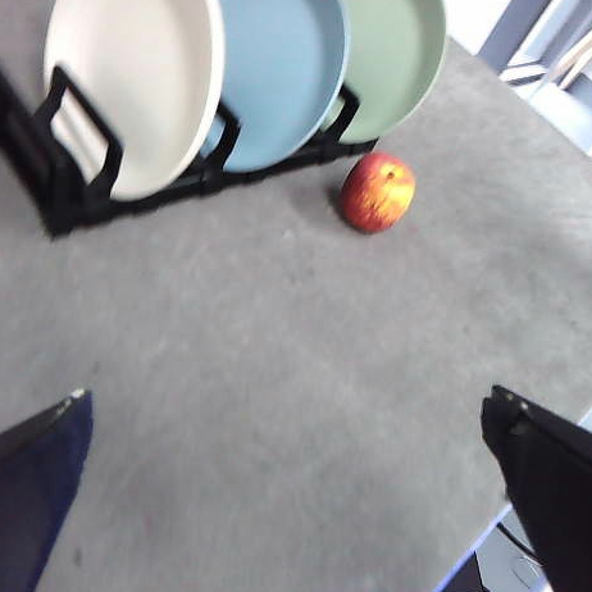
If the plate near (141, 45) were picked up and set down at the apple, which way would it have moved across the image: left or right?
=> Right
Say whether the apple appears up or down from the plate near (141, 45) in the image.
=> Down
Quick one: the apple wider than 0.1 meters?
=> No
